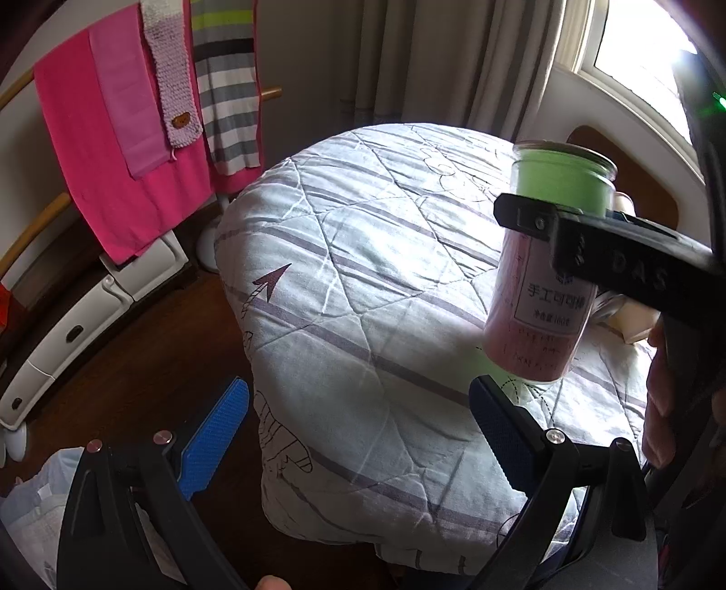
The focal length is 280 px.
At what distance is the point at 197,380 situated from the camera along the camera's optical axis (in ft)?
2.629

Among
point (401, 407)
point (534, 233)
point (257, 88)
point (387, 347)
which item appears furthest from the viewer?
point (257, 88)

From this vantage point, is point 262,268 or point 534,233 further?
point 262,268

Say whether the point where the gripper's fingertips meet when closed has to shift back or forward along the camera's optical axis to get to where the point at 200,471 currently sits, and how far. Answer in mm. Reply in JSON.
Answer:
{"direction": "back", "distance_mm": 65}

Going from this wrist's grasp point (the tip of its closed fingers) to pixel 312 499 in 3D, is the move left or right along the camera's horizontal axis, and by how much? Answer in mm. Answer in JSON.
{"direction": "left", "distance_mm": 30}

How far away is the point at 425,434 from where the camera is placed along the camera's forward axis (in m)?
0.143

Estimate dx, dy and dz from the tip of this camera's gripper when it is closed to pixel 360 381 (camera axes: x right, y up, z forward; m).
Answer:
(0.003, -0.014, 0.030)

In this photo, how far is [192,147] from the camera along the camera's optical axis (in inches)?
25.93

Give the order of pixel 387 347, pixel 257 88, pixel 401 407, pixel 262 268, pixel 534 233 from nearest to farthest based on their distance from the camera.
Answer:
pixel 534 233 < pixel 401 407 < pixel 387 347 < pixel 262 268 < pixel 257 88

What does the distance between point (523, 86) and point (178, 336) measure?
1.427 metres

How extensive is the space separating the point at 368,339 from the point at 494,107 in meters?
0.893

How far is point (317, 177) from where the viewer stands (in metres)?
0.271

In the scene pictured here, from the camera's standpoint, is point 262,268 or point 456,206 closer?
point 262,268

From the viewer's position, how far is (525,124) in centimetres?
61.7

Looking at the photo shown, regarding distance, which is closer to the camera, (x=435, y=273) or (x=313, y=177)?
(x=435, y=273)

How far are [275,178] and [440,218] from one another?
18.0cm

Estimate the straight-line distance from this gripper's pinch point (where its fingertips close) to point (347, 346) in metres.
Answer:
0.043

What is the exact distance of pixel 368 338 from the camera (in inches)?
6.94

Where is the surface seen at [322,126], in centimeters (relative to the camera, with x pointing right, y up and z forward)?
(-17.0, 86.9, 121.6)

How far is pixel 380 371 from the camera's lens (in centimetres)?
16.4

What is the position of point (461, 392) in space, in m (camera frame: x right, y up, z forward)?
(0.065, -0.058, 0.158)

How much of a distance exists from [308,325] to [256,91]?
895 millimetres

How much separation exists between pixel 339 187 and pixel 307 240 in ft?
0.258

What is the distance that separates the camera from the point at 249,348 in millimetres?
181

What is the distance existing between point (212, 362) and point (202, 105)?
828mm

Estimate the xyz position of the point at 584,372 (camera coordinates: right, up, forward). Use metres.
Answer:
(0.186, -0.060, 0.166)

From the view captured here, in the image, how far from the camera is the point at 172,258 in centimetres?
87.3
